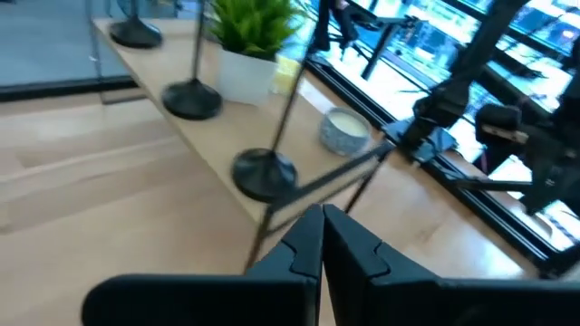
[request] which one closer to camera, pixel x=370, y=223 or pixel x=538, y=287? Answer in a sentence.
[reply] It's pixel x=538, y=287.
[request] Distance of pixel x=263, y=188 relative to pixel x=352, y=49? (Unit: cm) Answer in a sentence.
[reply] My estimate is 324.0 cm.
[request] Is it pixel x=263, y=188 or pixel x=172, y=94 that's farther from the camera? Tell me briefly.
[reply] Pixel x=172, y=94, I'd say.
